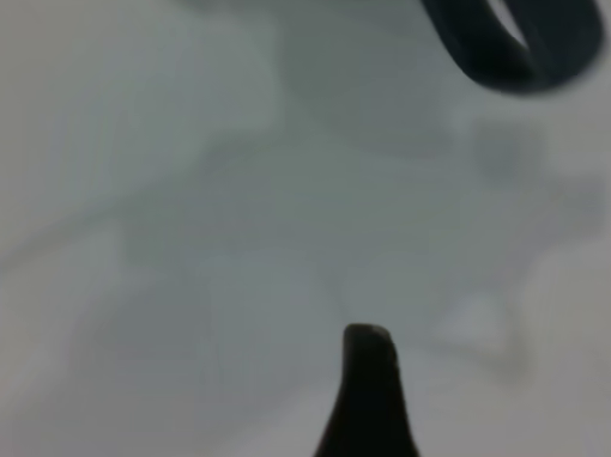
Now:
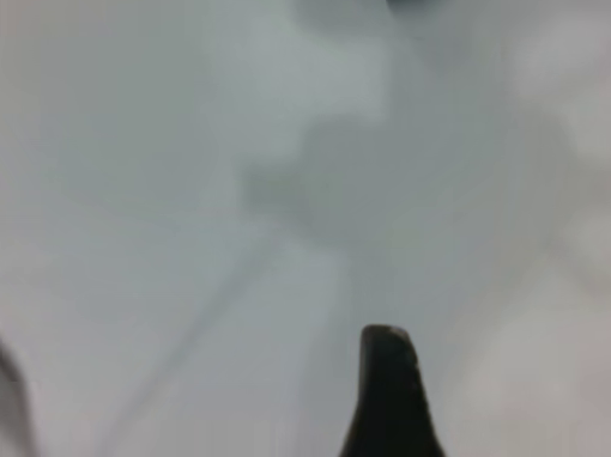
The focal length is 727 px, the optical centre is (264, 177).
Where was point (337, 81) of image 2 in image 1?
out of view
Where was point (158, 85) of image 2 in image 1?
out of view
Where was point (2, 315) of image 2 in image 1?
out of view
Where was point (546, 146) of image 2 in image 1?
out of view
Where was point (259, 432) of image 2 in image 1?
out of view
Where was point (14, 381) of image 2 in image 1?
out of view
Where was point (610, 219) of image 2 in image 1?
out of view
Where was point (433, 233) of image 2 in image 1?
out of view
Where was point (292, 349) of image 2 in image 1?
out of view
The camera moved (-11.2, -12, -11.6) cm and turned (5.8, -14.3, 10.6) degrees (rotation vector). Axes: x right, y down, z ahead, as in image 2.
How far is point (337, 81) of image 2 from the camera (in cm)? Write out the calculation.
Same point in image 1: out of view, so can't triangulate
Depth by eye ≈ 30.1 cm
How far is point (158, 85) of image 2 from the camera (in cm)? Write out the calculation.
Same point in image 1: out of view, so can't triangulate
Depth by eye ≈ 30.5 cm
